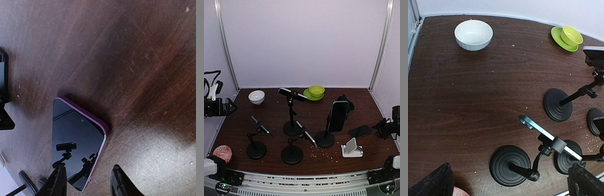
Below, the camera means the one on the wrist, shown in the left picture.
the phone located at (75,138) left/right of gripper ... left
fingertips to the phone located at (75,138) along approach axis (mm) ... 50
